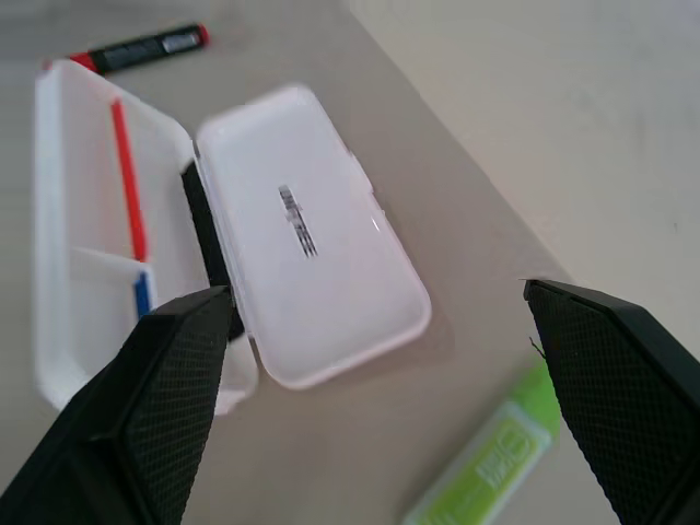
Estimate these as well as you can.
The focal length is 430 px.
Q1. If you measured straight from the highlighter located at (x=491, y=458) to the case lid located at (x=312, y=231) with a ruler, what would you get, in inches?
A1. ~6 in

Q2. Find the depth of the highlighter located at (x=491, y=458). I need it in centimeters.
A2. I'd say 17 cm.

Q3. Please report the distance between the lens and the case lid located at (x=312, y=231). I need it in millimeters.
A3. The case lid located at (x=312, y=231) sits about 239 mm away.

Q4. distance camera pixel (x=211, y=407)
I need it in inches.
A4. Somewhere near 3 in.

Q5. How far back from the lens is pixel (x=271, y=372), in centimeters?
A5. 20 cm or so.

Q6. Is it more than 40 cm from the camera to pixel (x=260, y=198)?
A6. Nope.

